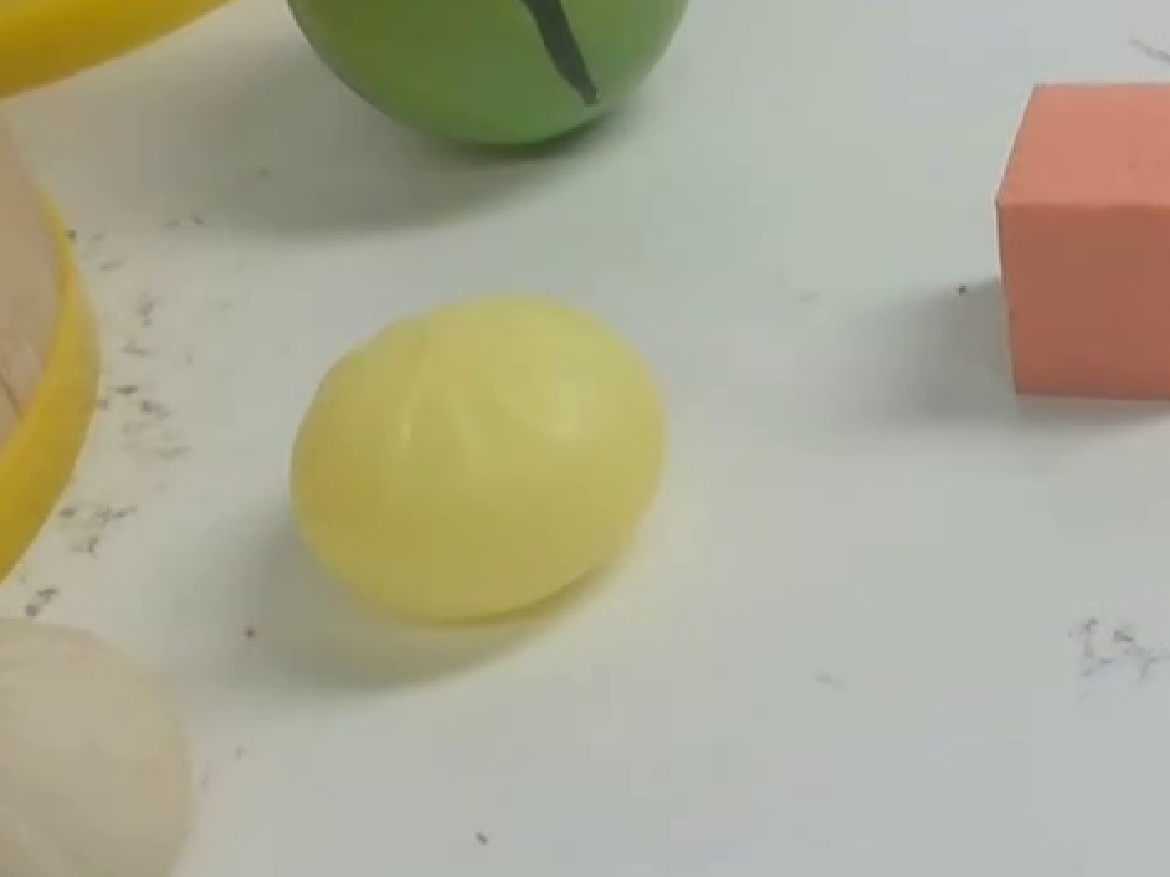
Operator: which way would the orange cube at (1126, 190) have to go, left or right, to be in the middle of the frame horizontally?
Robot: Left.
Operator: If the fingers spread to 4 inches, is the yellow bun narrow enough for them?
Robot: Yes.
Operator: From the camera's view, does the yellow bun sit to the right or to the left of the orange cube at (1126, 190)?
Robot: Left.
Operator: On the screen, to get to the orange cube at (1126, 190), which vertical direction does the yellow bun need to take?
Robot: Up.
